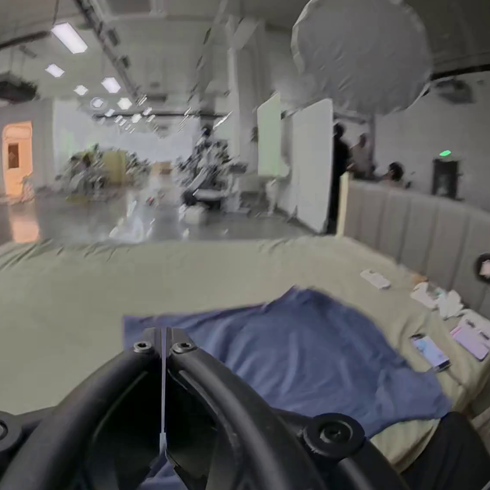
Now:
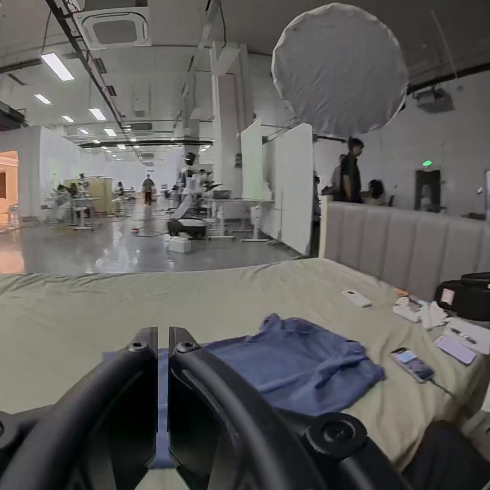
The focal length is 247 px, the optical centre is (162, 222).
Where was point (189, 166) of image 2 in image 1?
[204, 139]
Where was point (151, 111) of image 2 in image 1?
[166, 84]
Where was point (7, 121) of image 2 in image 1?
[18, 94]
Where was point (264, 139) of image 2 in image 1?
[283, 114]
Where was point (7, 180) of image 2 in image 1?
[20, 152]
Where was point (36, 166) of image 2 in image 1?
[50, 137]
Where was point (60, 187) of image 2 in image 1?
[73, 158]
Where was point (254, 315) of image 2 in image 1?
[272, 288]
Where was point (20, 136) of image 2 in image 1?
[32, 108]
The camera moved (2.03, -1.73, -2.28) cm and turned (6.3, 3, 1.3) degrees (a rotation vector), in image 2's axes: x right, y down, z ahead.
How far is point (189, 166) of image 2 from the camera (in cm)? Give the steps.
Match in image 1: (204, 139)
Lens distortion: small
Without the rotation = (204, 139) rotated by (-6.3, -3, -1.3) degrees = (188, 168)
Shift in y = 168 - 166 = 2 px, too small to triangulate
Depth by eye ≈ 428.2 cm
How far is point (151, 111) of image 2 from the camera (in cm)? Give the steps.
Match in image 1: (166, 84)
Lens distortion: too large to triangulate
Depth by eye ≈ 799.2 cm
